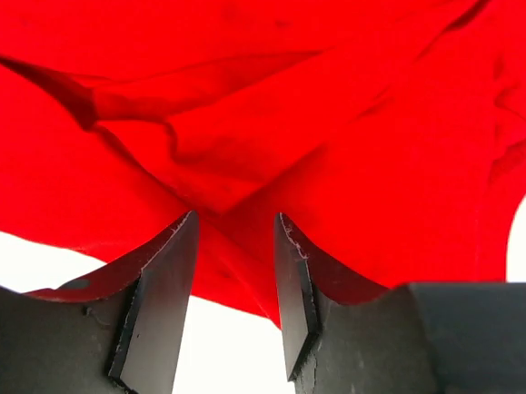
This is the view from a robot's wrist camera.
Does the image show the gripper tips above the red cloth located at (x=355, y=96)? no
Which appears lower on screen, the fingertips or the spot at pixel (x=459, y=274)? the spot at pixel (x=459, y=274)
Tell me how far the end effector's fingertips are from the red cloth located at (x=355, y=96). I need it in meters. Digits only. 0.080
